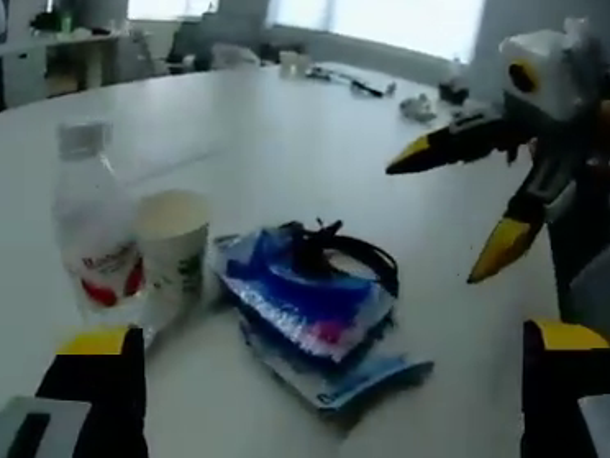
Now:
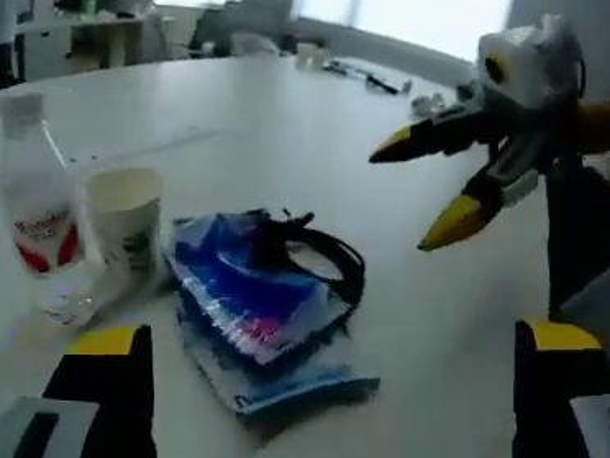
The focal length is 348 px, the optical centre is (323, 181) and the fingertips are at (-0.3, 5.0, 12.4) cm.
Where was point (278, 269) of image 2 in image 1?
[329, 276]
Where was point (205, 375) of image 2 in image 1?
[282, 379]
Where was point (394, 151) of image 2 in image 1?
[412, 162]
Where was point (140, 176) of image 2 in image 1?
[180, 198]
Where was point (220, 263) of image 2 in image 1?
[273, 275]
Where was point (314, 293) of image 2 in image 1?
[369, 293]
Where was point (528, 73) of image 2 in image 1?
[557, 81]
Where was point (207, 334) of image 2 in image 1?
[274, 342]
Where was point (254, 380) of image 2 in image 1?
[330, 378]
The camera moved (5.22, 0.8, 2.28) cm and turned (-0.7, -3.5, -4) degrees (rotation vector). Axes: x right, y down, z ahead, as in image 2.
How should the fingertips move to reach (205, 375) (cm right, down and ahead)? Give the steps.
In image 1: (282, 379)
Lens distortion: too large to triangulate
Depth ≈ 20.1 cm
Right of the camera ≈ -8.0 cm
Down from the camera ≈ 13.1 cm
Offset = (right, down, depth) - fingertips = (-8.0, 13.1, 20.1) - (-0.3, 5.0, 12.4) = (-7.7, 8.1, 7.7) cm
If I closed now, would that point be between the fingertips? no
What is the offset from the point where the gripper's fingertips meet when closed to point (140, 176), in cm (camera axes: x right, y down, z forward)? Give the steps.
In image 1: (180, 198)
Lens distortion: too large to triangulate
Depth ≈ 27.4 cm
Right of the camera ≈ -16.0 cm
Down from the camera ≈ -0.5 cm
Offset = (right, down, depth) - fingertips = (-16.0, -0.5, 27.4) - (-0.3, 5.0, 12.4) = (-15.7, -5.5, 15.0) cm
If I closed now, would that point be between the fingertips? no
